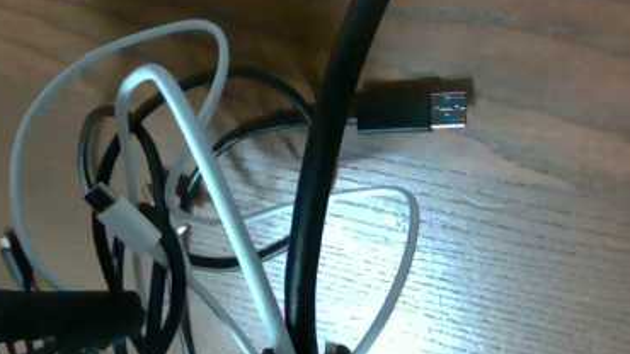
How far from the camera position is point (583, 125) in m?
0.193

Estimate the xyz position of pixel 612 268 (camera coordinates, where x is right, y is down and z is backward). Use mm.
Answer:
(111, 34, -207)

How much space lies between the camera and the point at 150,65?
0.579ft

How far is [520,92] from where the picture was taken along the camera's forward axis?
19.6 centimetres

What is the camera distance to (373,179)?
0.733ft

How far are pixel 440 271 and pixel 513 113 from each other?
0.071 metres

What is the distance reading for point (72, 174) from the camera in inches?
10.67

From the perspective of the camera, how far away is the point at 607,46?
0.601 ft

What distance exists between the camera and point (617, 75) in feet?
0.607

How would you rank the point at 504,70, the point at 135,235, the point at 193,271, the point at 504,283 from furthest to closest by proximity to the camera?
the point at 193,271, the point at 504,283, the point at 504,70, the point at 135,235

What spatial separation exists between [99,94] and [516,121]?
0.581 feet

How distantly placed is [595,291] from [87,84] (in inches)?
9.07

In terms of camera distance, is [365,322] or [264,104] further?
[365,322]

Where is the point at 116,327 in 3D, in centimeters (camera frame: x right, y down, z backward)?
(-6.3, 4.8, -17.1)

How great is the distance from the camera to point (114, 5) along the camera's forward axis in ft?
0.757

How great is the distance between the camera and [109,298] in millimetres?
166

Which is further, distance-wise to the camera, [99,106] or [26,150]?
[26,150]

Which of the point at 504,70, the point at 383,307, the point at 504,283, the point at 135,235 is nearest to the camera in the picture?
the point at 135,235

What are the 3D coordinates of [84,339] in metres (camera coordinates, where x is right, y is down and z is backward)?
(-0.072, 0.051, -0.167)

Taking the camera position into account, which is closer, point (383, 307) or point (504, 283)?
point (504, 283)

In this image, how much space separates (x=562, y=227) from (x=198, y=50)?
15.8 cm

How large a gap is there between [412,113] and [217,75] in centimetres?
7.9

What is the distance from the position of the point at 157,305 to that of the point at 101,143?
0.122 meters
